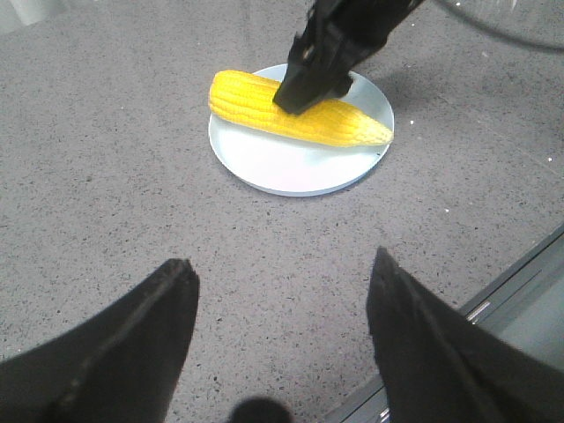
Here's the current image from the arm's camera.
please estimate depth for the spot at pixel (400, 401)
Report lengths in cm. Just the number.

9.6

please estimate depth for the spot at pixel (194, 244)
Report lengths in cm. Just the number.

37.1

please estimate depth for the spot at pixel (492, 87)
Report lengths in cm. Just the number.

46.6

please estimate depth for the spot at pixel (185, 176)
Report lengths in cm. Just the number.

41.9

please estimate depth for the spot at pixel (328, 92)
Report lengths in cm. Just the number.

34.5

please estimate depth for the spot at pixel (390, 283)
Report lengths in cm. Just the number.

10.6

